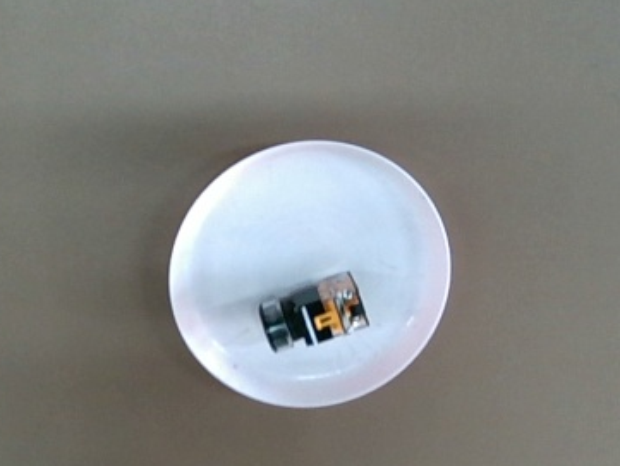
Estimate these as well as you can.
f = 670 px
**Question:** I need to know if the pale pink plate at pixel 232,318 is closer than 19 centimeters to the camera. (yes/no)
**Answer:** No

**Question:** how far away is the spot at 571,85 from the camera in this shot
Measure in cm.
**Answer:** 44.4 centimeters

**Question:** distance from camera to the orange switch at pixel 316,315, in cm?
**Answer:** 42.5 centimeters

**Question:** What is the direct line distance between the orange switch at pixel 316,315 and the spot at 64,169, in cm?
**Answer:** 18.5 centimeters

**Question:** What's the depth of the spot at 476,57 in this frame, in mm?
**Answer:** 431 millimeters

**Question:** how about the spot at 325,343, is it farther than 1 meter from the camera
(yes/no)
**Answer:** No

